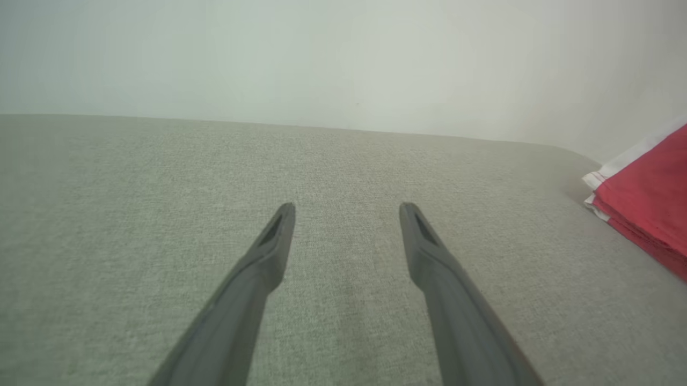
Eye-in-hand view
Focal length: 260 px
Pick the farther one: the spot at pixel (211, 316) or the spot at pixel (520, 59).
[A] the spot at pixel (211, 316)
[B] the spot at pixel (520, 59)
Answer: B
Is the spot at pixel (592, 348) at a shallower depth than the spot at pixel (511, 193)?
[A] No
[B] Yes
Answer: B
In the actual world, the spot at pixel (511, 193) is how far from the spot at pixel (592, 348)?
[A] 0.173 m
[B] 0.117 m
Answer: A
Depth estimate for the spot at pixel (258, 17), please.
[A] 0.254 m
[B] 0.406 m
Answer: B
